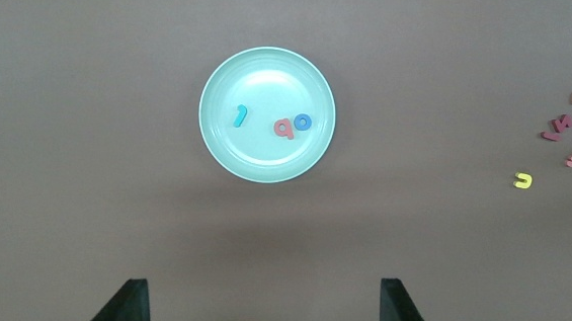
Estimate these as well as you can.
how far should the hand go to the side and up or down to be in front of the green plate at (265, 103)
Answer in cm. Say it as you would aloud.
three centimetres to the left; eight centimetres up
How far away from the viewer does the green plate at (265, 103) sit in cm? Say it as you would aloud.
fifty-nine centimetres
